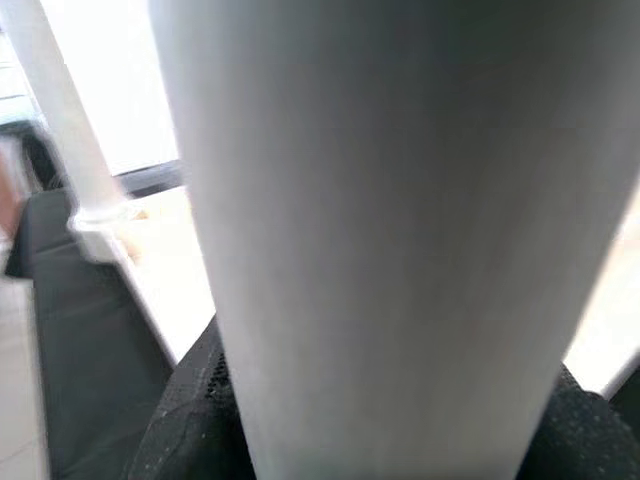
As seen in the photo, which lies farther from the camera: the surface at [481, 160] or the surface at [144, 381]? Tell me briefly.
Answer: The surface at [144, 381] sits farther back.
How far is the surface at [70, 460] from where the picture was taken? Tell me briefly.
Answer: Its depth is about 21.0 centimetres.
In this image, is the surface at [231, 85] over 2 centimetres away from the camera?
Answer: yes
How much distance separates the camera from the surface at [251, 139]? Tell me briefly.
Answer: Looks like 4.3 centimetres.
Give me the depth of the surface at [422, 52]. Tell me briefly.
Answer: About 3.6 centimetres.
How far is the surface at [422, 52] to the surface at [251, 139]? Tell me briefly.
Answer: I'd say 1.9 centimetres.
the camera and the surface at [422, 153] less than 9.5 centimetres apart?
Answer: yes
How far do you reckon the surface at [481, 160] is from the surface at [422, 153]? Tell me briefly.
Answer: ~0.6 centimetres
